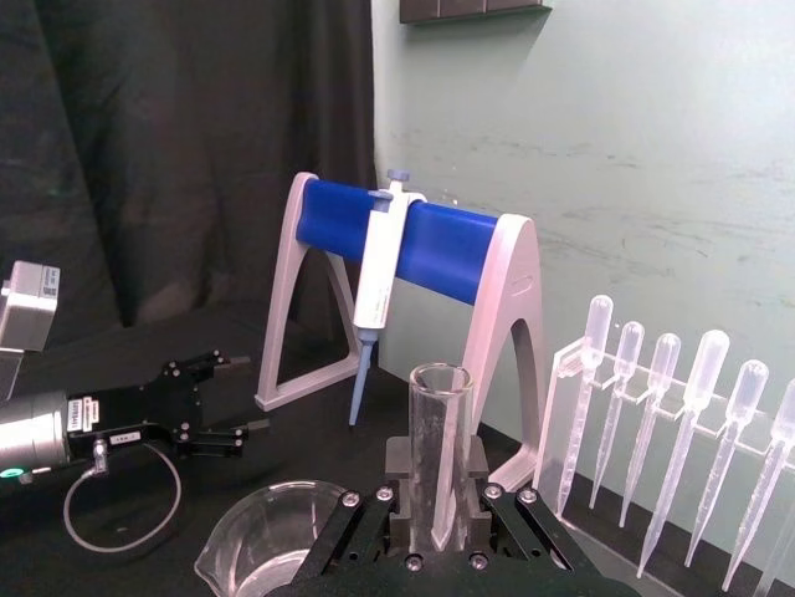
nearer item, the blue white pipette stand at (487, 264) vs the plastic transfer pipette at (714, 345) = plastic transfer pipette
